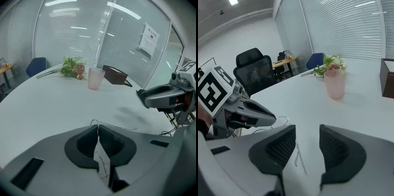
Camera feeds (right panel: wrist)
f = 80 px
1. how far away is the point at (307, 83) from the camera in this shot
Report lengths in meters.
0.456 meters
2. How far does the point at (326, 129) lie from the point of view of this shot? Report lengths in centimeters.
9.3 centimeters
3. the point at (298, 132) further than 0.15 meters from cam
Yes
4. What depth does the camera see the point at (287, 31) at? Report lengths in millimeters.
1782 millimeters
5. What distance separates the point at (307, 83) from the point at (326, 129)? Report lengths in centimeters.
38.6 centimeters
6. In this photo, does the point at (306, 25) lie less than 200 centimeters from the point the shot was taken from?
Yes
